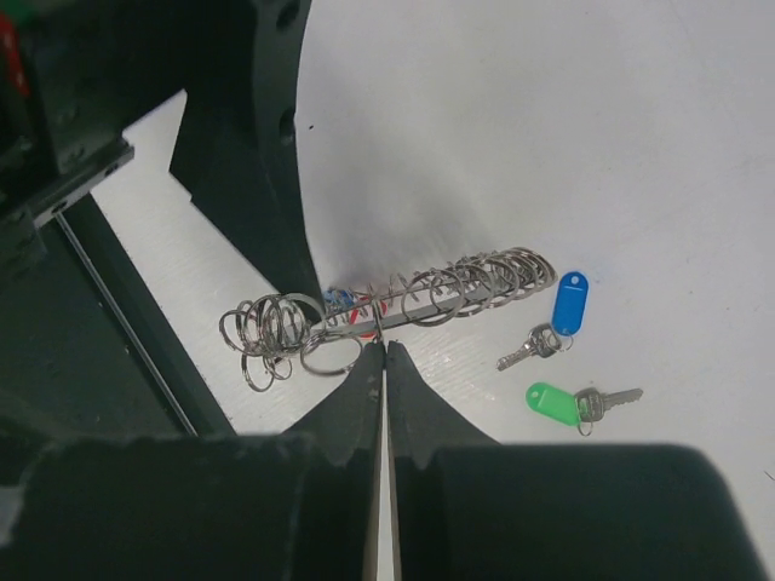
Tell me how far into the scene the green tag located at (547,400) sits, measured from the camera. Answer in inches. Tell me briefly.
From the lens, the green tag located at (547,400) is about 14.2 inches away.
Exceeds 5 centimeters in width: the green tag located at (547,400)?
no
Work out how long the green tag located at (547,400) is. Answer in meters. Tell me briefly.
The length of the green tag located at (547,400) is about 0.043 meters.
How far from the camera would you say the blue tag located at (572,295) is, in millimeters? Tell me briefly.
The range from the camera to the blue tag located at (572,295) is 354 millimeters.
